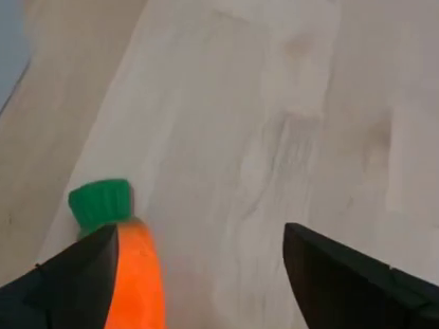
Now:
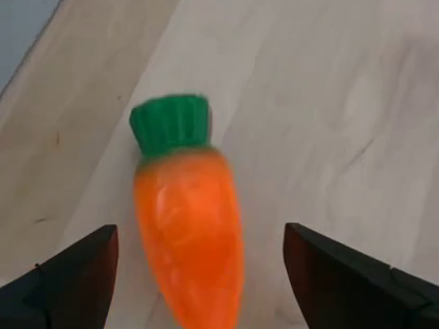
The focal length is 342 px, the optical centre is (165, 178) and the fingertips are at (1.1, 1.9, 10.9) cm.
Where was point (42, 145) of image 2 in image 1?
out of view
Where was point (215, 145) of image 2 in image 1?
[138, 216]
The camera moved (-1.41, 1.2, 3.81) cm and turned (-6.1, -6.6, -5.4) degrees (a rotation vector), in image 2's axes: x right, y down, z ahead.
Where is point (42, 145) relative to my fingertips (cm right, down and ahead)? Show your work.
Same point in image 1: out of view, so can't triangulate
Estimated depth ≈ 14.5 cm
Right of the camera = (x - centre x) × depth / focal length = (42 - 165) × 14.5 / 342 = -5.2 cm
Down from the camera = (y - centre y) × depth / focal length = (145 - 178) × 14.5 / 342 = -1.4 cm
Offset = (right, down, depth) - fingertips = (-5.2, -1.4, 14.5) - (1.1, 1.9, 10.9) = (-6.3, -3.3, 3.6) cm
If I closed now, would that point be between the fingertips? no
